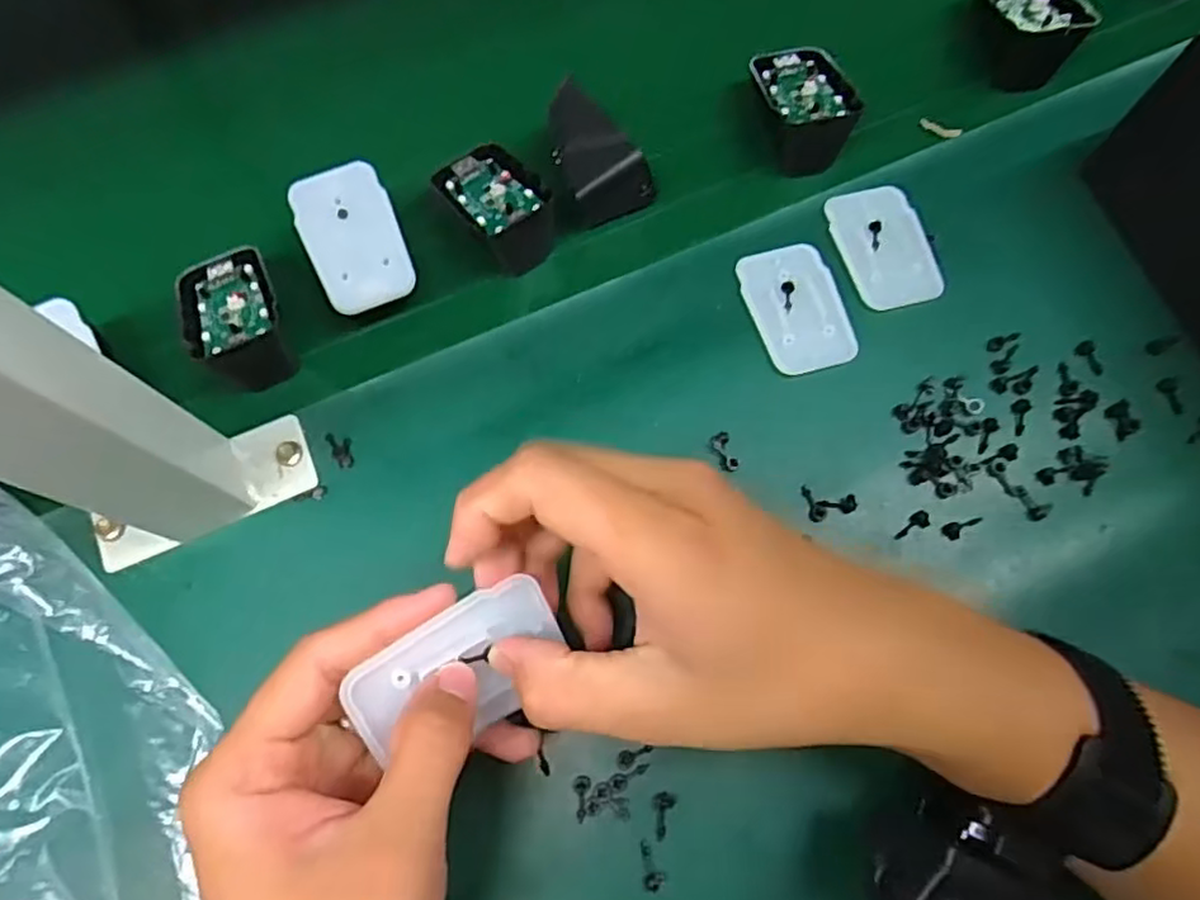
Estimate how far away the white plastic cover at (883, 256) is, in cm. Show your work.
Edge pixels: (859, 190), (908, 306)
Real size: about 6.4 cm
Apparent size = sqrt((908 - 859)^2 + (306 - 190)^2) = 126 px
Focal length: about 730 px
Depth = focal length * real size / apparent size = 730 * 6.4 / 126 = 37.1 cm
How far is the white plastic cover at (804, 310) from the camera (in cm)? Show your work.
Edge pixels: (773, 249), (822, 370)
Real size: about 6.5 cm
Apparent size = sqrt((822 - 773)^2 + (370 - 249)^2) = 131 px
Depth = focal length * real size / apparent size = 730 * 6.5 / 131 = 36.2 cm
